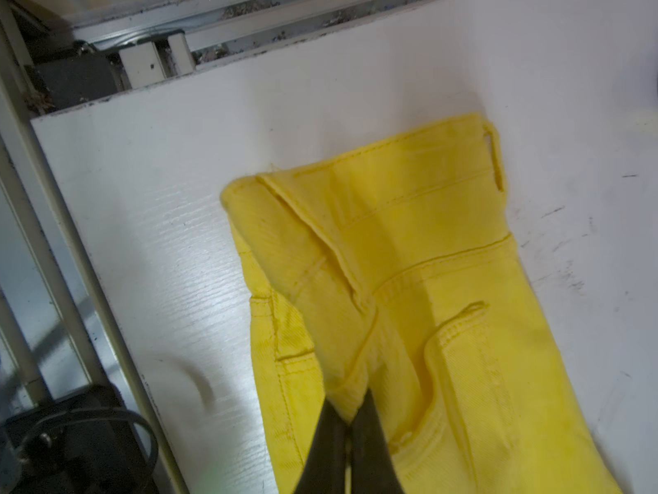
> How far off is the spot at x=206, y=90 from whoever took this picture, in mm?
It's about 164 millimeters away.
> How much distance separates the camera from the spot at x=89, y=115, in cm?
Around 16.1 centimeters.
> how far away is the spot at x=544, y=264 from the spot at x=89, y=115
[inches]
It comes to 11.6 inches.
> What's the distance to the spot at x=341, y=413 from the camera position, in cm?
8.0 centimeters or so.
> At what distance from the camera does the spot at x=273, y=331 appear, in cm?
Maybe 16.5 centimeters.
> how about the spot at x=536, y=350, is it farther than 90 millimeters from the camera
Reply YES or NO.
YES
